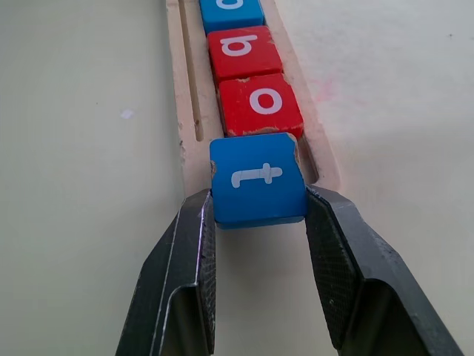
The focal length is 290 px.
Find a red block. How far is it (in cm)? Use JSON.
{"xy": [242, 52], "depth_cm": 13.9}
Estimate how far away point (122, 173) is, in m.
0.123
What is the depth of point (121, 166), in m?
0.125
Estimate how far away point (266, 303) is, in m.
0.098
